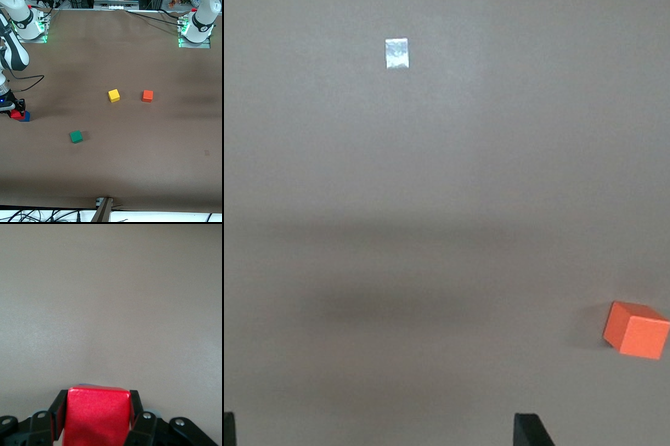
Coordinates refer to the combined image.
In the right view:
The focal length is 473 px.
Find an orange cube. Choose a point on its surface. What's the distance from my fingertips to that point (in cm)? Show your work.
Where the fingertips would meet: pixel (376, 422), depth ≈ 16.4 cm
Orange cube: pixel (636, 331), depth ≈ 54.0 cm
Ahead = object depth - fingertip depth = 54.0 - 16.4 = 37.6 cm
Right of the fingertips ≈ 27.5 cm
Down from the fingertips ≈ 3.8 cm
Straight-line distance = sqrt(ahead^2 + right^2 + down^2) = sqrt(37.6^2 + 27.5^2 + 3.8^2) = 46.7 cm
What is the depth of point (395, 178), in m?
0.54
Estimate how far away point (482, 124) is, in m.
0.53
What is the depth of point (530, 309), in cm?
57.9
